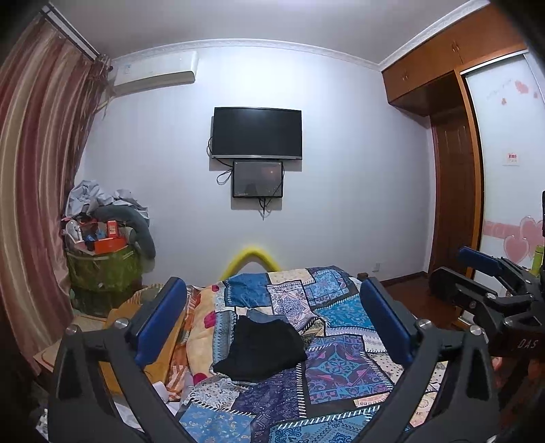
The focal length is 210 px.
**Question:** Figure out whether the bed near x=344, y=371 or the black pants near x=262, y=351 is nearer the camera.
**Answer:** the bed

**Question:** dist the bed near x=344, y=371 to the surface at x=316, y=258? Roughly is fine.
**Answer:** 1.5 m

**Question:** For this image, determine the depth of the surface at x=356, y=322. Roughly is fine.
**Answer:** 0.6 m

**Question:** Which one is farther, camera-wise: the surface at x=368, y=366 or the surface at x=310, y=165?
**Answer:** the surface at x=310, y=165

